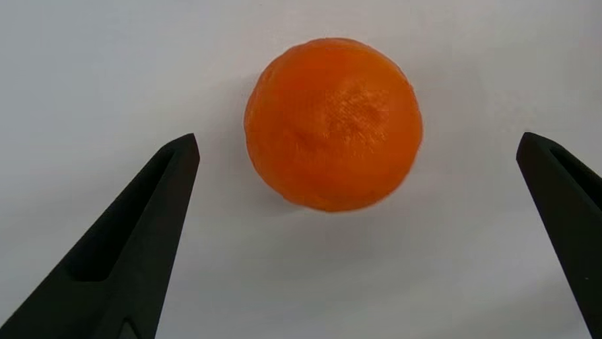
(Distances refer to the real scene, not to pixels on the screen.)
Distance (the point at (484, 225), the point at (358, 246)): 0.072 metres
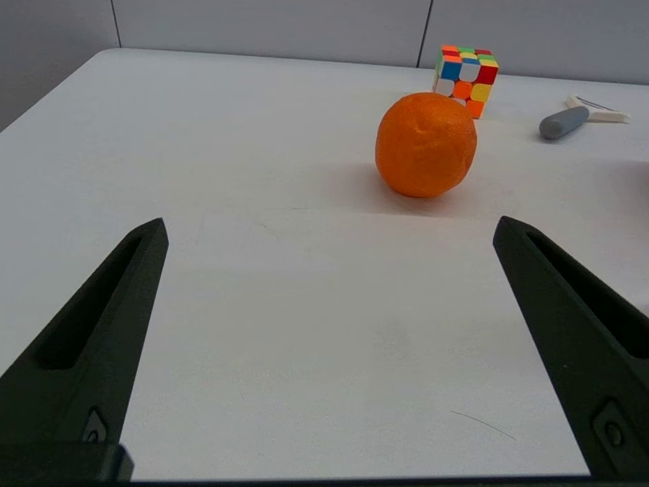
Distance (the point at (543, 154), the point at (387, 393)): 0.322 metres
